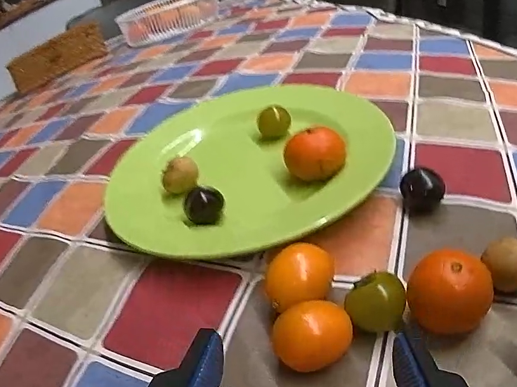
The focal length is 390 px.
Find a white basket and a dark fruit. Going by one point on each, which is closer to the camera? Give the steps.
White basket: pixel (172, 15), depth ≈ 73.4 cm
Dark fruit: pixel (423, 189), depth ≈ 22.2 cm
Compare the depths: 22.2 < 73.4
Closer: dark fruit
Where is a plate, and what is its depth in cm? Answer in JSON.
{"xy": [271, 209], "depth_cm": 24.4}
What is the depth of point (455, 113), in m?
0.32
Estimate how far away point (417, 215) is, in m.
0.23
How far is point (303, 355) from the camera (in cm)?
15.4
